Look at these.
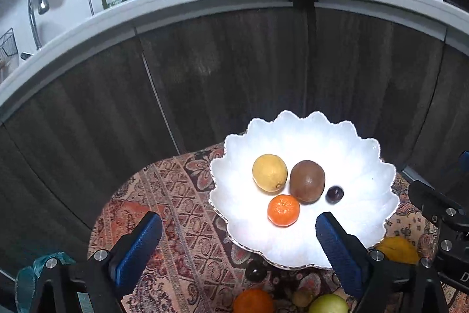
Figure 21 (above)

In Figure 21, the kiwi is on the right.
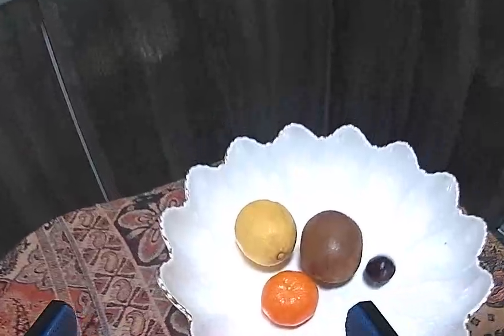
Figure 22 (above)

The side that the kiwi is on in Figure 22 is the right.
